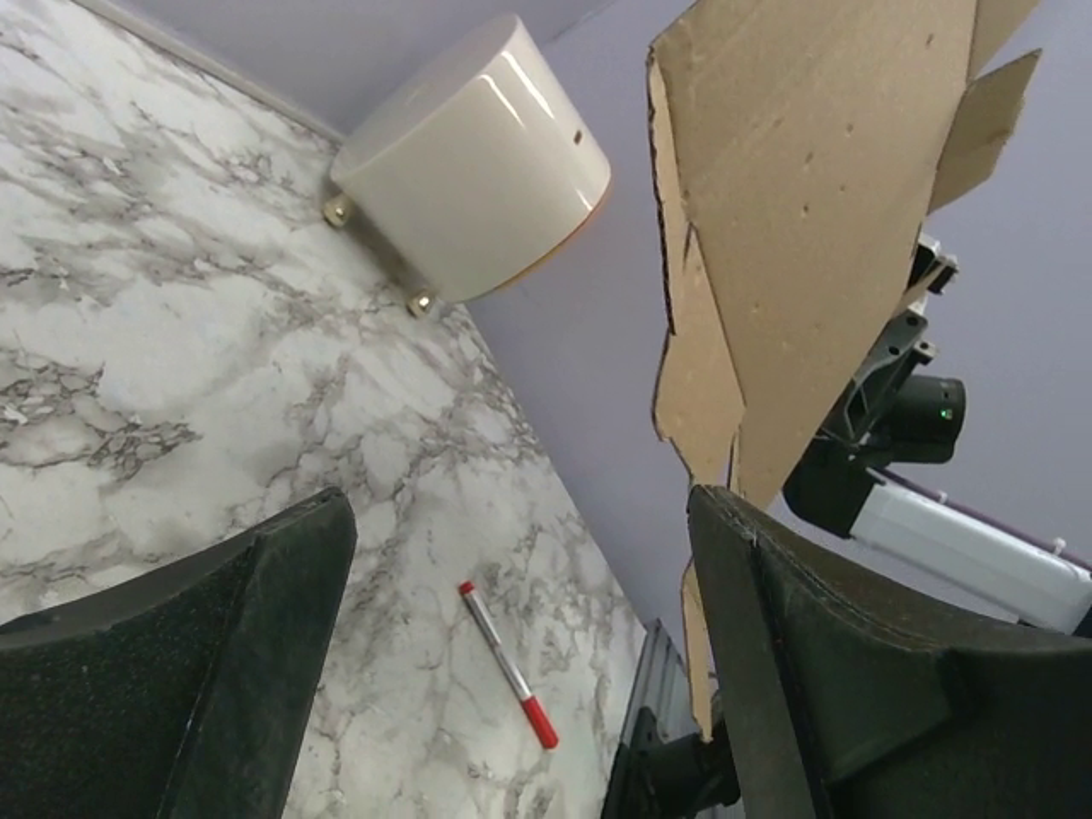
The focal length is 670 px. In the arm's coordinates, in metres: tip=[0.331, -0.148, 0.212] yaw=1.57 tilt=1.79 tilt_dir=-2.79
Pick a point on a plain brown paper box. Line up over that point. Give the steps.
Plain brown paper box: at (753, 157)
Spot straight below the gripper: left of the picture
Offset right in the picture ≈ -0.023 m (as if seen from straight overhead; perspective puts the point's pixel right of the landing spot)
Offset up in the picture ≈ 0.053 m
Picture right, in the arm's axes = (cos(yaw), sin(yaw)) = (cos(1.57), sin(1.57)) = (0.001, 1.000)
Picture up, in the arm's axes = (-sin(yaw), cos(yaw)) = (-1.000, 0.001)
Move = offset right × picture right + offset up × picture up = -0.023 × (0.001, 1.000) + 0.053 × (-1.000, 0.001) = (-0.053, -0.023) m
Goal = tip + move = (0.331, -0.148) + (-0.053, -0.023) = (0.278, -0.171) m
Length of the move = √((-0.053)² + (-0.023)²) = 0.058 m
Lined up before the move (within 0.02 m)? 0.058 ≥ 0.02, so no
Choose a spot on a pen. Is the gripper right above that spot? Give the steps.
Pen: at (471, 598)
Spot straight below the gripper: left of the picture
Offset right in the picture ≈ 0.195 m
Offset up in the picture ≈ 0.273 m
Picture right, in the arm's axes = (cos(yaw), sin(yaw)) = (cos(1.57), sin(1.57)) = (0.001, 1.000)
Picture up, in the arm's axes = (-sin(yaw), cos(yaw)) = (-1.000, 0.001)
Move = offset right × picture right + offset up × picture up = 0.195 × (0.001, 1.000) + 0.273 × (-1.000, 0.001) = (-0.273, 0.195) m
Goal = tip + move = (0.331, -0.148) + (-0.273, 0.195) = (0.058, 0.047) m
Length of the move = √((-0.273)² + 0.195²) = 0.335 m
Lined up (within 0.02 m)? 0.335 ≥ 0.02, so no
